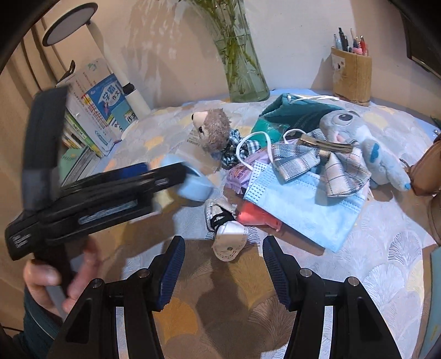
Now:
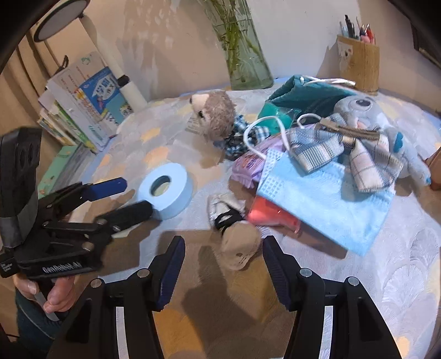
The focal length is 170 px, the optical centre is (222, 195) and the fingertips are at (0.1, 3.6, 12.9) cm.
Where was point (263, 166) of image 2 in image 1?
[250, 176]
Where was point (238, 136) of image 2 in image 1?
[233, 148]
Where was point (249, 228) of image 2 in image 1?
[239, 227]
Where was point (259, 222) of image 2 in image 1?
[247, 222]
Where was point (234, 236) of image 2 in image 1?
[225, 233]
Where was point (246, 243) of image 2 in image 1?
[236, 239]
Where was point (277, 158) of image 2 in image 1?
[262, 169]
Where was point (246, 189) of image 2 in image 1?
[237, 194]
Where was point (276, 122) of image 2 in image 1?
[265, 137]
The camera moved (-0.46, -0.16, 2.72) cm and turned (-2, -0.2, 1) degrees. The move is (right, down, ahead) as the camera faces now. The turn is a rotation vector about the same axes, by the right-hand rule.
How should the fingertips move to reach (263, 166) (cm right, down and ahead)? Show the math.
Same point in image 1: (250, 176)
Lens distortion: small
Corrected for the turn = (250, 176) rotated by (2, 0.2, -1) degrees = (250, 169)
Shift in x = 250 - 263 = -13 px
Pixels from centre = 250 - 222 = 28 px
Depth = (focal length * move right - pixels from centre * move ahead) / shift = (170 * (-0.46) - 28 * 2.72) / (-13) = (-78.2 - 76.16) / (-13) = -154.36 / (-13) = 11.9 cm
Right of the camera = (x - centre x) * depth / focal length = (263 - 222) * 11.9 / 170 = 2.9 cm
Down from the camera = (y - centre y) * depth / focal length = (166 - 195) * 11.9 / 170 = -2.0 cm
Offset = (right, down, depth) - fingertips = (2.9, -2.0, 11.9) - (0.1, 3.6, 12.9) = (2.8, -5.6, -1.0) cm
Is that point where the fingertips would close? no
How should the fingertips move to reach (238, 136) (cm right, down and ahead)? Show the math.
Same point in image 1: (233, 148)
Lens distortion: small
Corrected for the turn = (233, 148) rotated by (2, 0.2, -1) degrees = (233, 141)
Shift in x = 233 - 238 = -5 px, too small to triangulate
Estimated depth ~ 15.0 cm
Right of the camera ~ 1.5 cm
Down from the camera ~ -5.5 cm
Offset = (right, down, depth) - fingertips = (1.5, -5.5, 15.0) - (0.1, 3.6, 12.9) = (1.4, -9.1, 2.1) cm
Is that point where the fingertips would close? no
